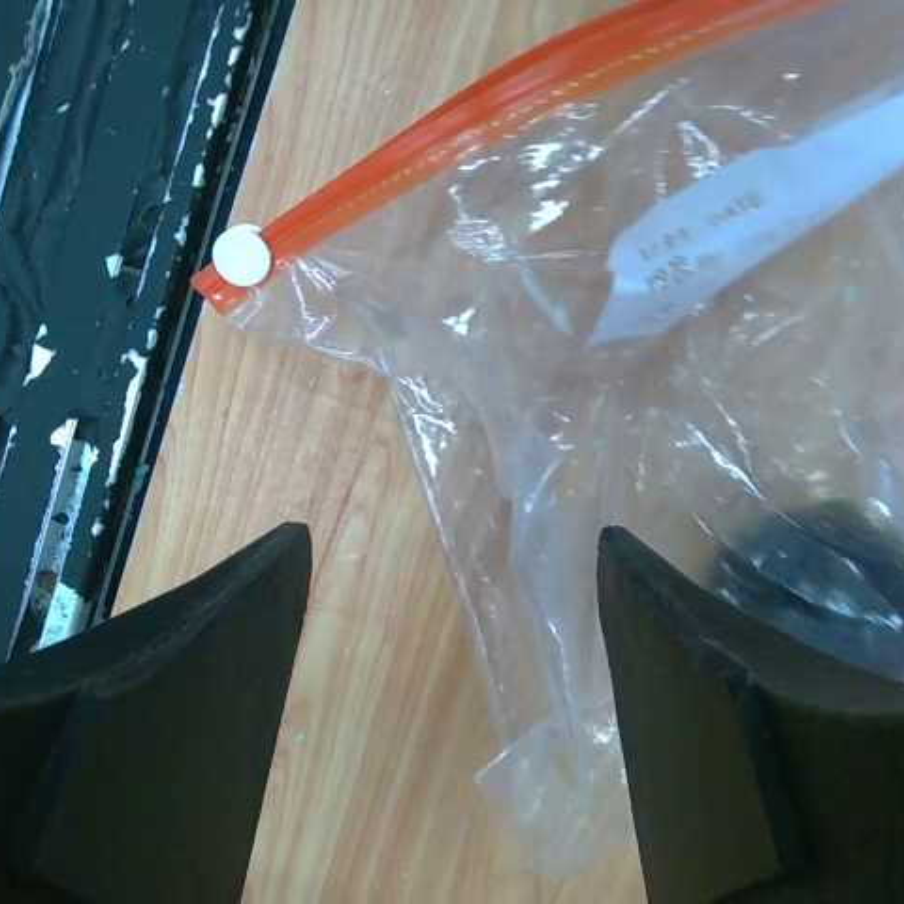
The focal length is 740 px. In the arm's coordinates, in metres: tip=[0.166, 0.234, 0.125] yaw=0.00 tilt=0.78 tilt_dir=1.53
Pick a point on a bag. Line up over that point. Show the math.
Bag: at (573, 236)
Spot straight below the gripper: (452, 476)
Offset right in the image ≈ 0.041 m
Offset up in the image ≈ 0.082 m
Image right, in the arm's axes = (cos(yaw), sin(yaw)) = (cos(0.00), sin(0.00)) = (1.000, 0.000)
Image up, in the arm's axes = (-sin(yaw), cos(yaw)) = (0.000, 1.000)
Move = offset right · image right + offset up · image up = 0.041 · (1.000, 0.000) + 0.082 · (0.000, 1.000) = (0.041, 0.082) m
New position = tip + move = (0.166, 0.234) + (0.041, 0.082) = (0.207, 0.316) m
Distance to move = √(0.041² + 0.082²) = 0.092 m
Lined up to begin with (within 0.02 m)? 0.092 ≥ 0.02, so no
